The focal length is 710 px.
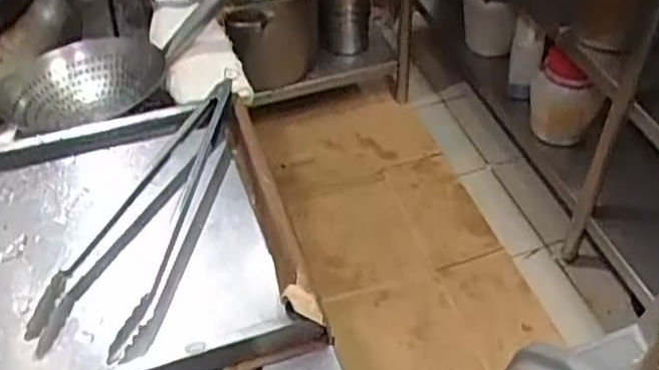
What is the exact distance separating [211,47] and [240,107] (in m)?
0.146

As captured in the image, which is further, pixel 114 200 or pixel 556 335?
pixel 556 335

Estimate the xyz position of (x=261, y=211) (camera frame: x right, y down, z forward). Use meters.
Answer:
(-0.080, 0.031, 0.833)

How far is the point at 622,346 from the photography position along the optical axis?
1.329 m

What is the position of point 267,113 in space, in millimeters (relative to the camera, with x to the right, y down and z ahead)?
(-179, -208, 2052)

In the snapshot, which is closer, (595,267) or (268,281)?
(268,281)

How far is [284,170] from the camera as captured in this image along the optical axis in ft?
6.632

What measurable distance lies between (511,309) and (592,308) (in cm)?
21.3

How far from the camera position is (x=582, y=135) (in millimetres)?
1739

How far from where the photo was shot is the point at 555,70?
1716 mm

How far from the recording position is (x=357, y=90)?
7.077 feet

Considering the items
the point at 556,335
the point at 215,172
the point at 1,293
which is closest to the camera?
the point at 1,293

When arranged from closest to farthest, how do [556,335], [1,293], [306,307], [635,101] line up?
[306,307] → [1,293] → [635,101] → [556,335]

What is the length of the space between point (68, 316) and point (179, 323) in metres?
0.130

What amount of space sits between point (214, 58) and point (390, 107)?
1159mm

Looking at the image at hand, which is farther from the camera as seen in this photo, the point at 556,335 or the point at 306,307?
the point at 556,335

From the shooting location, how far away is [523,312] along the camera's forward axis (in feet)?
5.338

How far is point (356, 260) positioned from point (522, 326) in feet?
1.402

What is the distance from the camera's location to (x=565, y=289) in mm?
1705

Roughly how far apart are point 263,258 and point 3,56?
51.1 centimetres

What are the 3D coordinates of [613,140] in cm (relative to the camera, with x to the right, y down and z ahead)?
(58.6, -9.2, 145.7)

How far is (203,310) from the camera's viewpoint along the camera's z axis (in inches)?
28.69

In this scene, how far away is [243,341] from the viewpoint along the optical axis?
68.9cm
